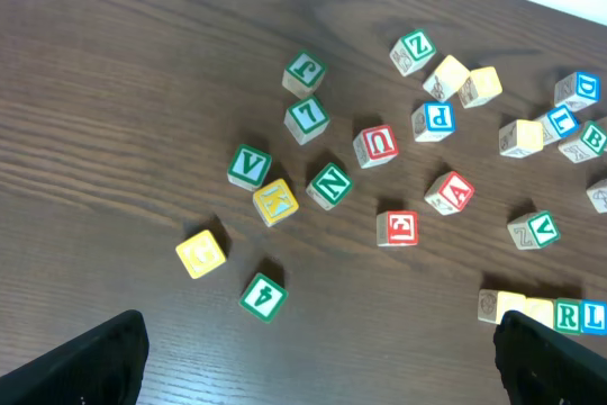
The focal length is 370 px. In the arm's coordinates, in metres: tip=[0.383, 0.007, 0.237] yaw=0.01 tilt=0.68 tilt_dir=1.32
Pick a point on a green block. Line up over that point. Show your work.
Green block: at (264, 296)
Going straight down, the gripper lands at: (263, 294)
Offset right in the image ≈ 0.000 m
Offset up in the image ≈ -0.002 m
Image right, in the arm's axes = (cos(yaw), sin(yaw)) = (cos(0.01), sin(0.01)) = (1.000, 0.010)
Image up, in the arm's axes = (-sin(yaw), cos(yaw)) = (-0.010, 1.000)
Move = offset right × image right + offset up × image up = 0.000 × (1.000, 0.010) + (-0.002) × (-0.010, 1.000) = (0.000, -0.002) m
Target = tip + move = (0.383, 0.007) + (0.000, -0.002) = (0.383, 0.005) m
Distance to move = √(0.000² + (-0.002)²) = 0.002 m
Already lined up (within 0.02 m)? 0.002 < 0.02, so yes
